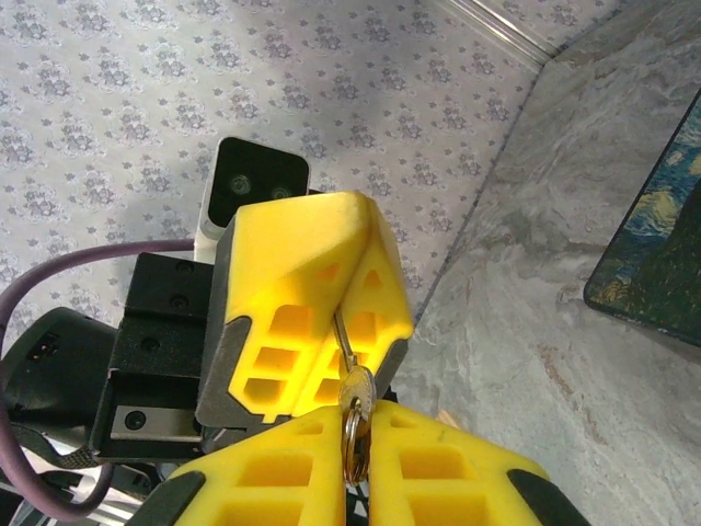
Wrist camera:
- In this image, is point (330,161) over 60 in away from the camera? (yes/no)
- No
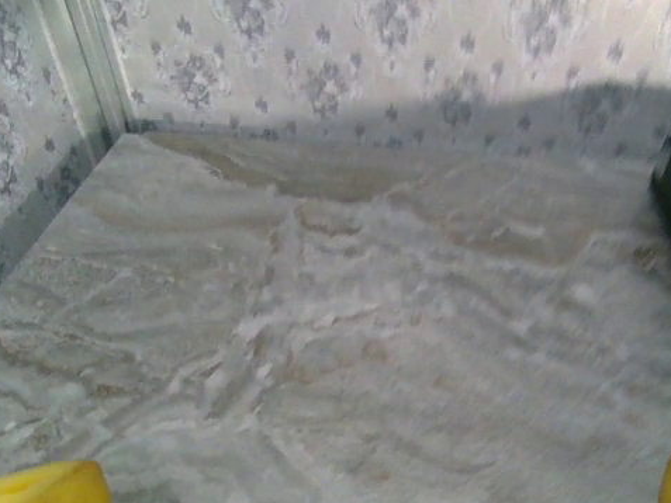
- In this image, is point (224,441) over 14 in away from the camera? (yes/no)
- No
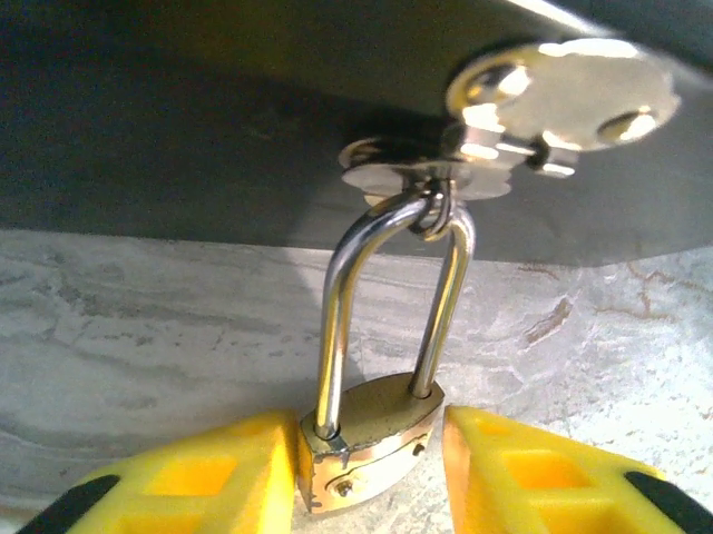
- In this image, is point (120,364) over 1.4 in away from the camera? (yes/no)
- Yes
